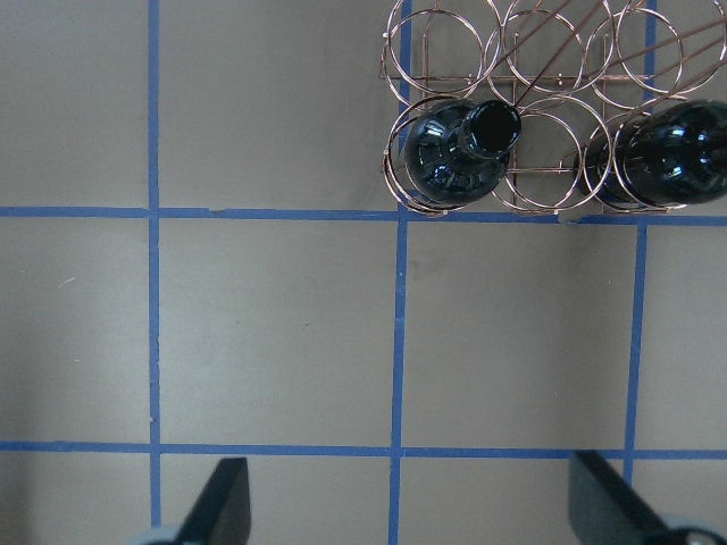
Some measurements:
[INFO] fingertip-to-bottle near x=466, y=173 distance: 8.6 inches
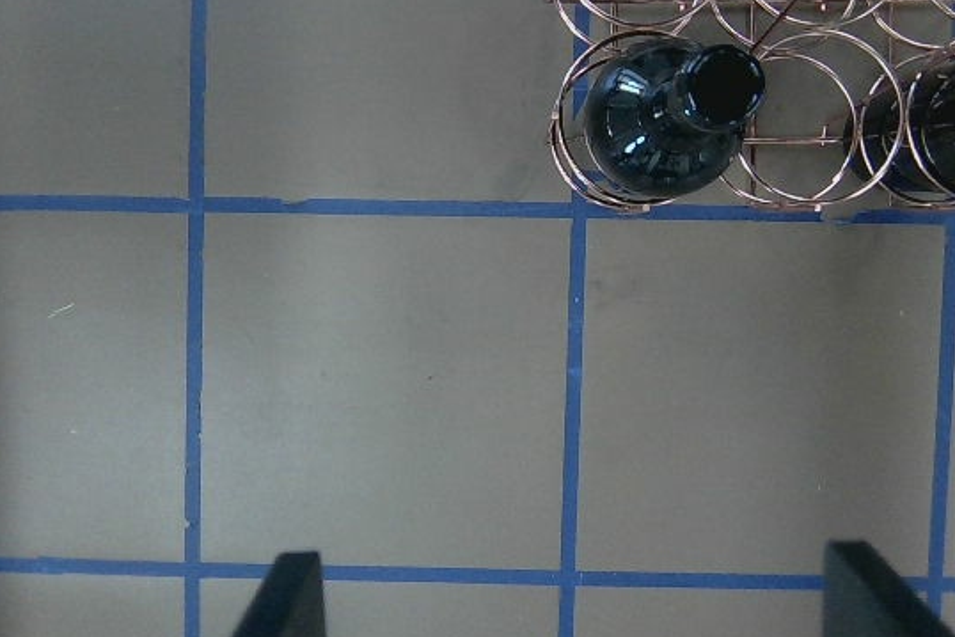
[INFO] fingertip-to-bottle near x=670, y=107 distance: 7.1 inches
